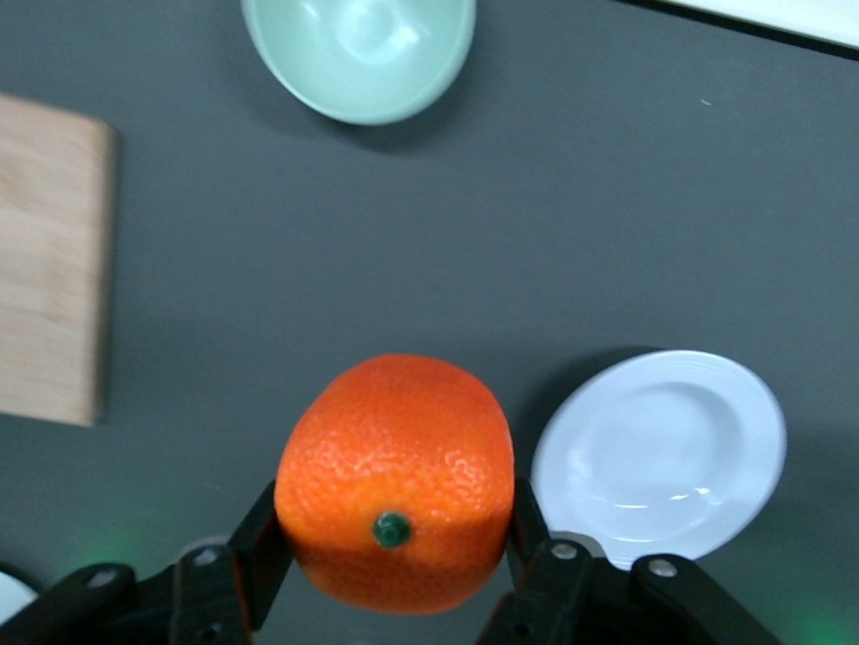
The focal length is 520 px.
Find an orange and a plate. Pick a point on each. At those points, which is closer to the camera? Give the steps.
Orange: pixel (395, 480), depth ≈ 12.0 cm
Plate: pixel (661, 457), depth ≈ 47.3 cm
Comparison: 12.0 < 47.3
Closer: orange
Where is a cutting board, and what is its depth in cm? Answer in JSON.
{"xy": [58, 153], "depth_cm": 35.8}
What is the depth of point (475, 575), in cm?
12.8
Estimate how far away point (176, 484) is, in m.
0.456
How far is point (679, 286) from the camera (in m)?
0.434
